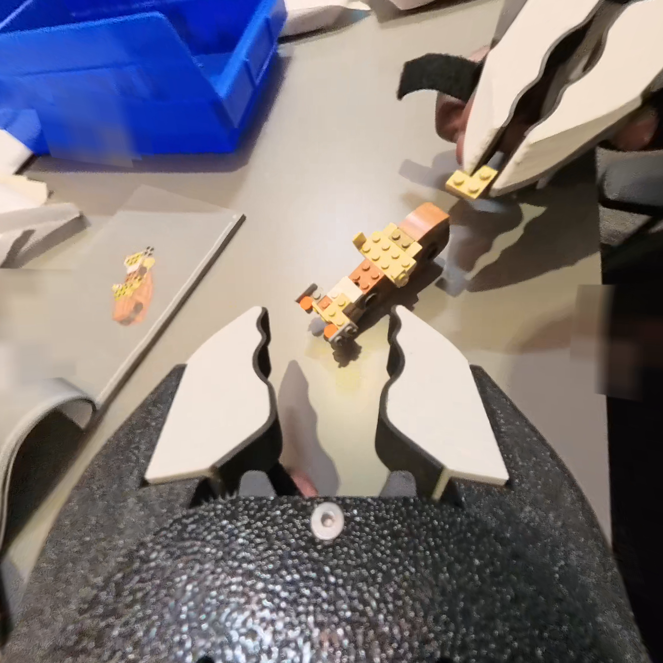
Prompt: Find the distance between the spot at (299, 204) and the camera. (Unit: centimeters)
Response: 24.0 cm

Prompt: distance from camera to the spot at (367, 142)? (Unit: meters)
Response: 0.258 m

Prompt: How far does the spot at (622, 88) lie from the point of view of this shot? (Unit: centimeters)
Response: 11.0 cm

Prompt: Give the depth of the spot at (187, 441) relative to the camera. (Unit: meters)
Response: 0.067 m

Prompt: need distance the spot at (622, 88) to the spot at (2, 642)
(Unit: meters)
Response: 0.377 m

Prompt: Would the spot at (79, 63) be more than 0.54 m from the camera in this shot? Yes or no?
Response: no

